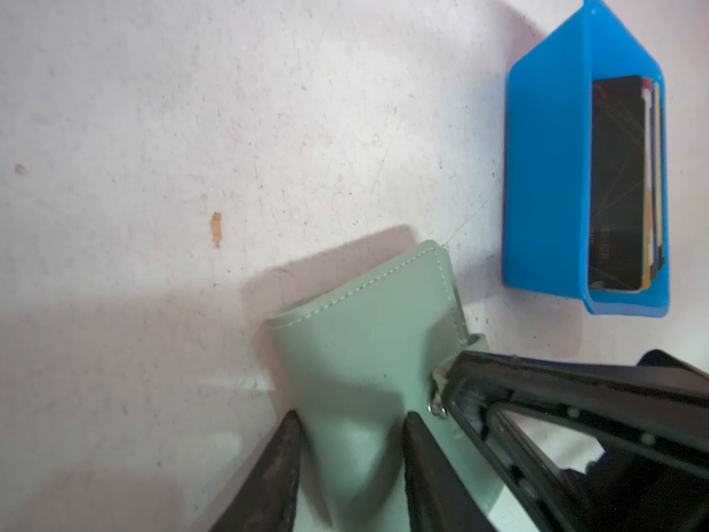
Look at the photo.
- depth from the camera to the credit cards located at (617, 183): 5.5 inches
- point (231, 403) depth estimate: 3.4 inches
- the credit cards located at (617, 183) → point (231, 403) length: 7.2 inches
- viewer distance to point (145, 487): 3.0 inches
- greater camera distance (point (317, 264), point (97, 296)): Point (317, 264)
